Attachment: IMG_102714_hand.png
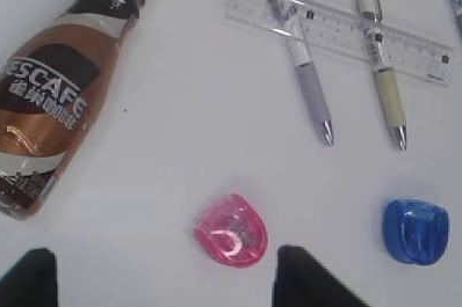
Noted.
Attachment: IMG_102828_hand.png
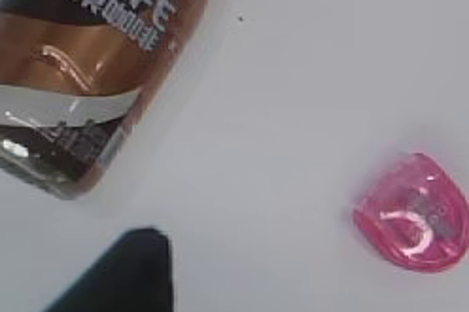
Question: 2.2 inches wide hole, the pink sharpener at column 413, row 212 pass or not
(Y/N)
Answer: Y

